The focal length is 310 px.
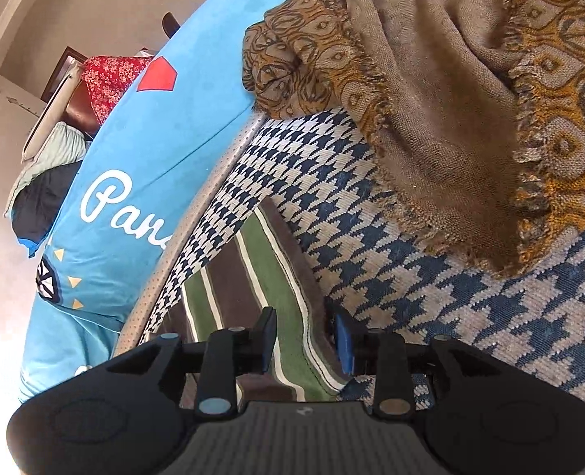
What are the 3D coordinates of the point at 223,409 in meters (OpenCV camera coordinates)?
(-0.015, 0.035, 0.055)

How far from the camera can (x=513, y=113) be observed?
0.347ft

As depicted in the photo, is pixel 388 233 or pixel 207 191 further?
pixel 207 191

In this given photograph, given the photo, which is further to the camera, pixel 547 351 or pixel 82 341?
pixel 82 341

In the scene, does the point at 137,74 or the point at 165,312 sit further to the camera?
the point at 137,74

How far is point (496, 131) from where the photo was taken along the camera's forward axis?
0.116 metres

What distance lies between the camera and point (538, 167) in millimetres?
93

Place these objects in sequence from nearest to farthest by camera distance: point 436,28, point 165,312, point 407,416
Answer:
1. point 407,416
2. point 436,28
3. point 165,312

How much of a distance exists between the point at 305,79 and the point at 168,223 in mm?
247

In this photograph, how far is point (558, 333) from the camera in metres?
0.080

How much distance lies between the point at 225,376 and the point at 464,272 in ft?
0.367

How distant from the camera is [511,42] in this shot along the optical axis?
11.0 cm

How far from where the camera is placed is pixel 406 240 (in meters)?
0.157

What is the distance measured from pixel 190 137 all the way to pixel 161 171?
0.058m

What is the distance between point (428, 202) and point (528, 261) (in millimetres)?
65

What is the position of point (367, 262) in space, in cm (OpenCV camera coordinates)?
(4.2, 1.4, 16.9)

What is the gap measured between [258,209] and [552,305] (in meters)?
0.220

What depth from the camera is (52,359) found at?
1.162 feet

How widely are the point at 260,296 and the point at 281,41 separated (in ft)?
0.766

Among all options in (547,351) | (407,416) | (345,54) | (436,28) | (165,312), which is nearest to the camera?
(407,416)

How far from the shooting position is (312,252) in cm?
20.2

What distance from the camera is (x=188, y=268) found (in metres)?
0.319

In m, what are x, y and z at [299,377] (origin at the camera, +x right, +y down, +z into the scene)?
(0.004, 0.078, 0.159)
